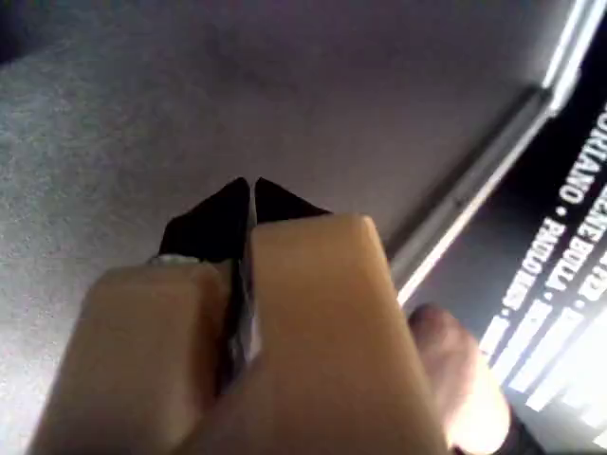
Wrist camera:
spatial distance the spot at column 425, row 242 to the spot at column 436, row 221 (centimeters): 2.1
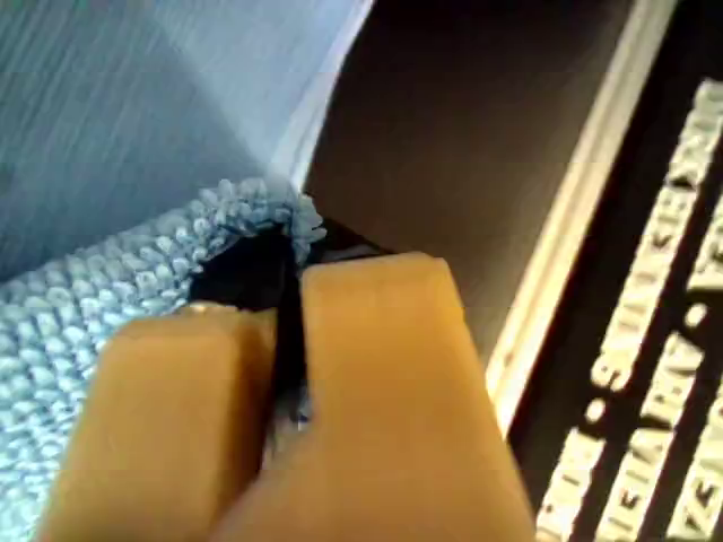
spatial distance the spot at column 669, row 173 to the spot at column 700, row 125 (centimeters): 5.2
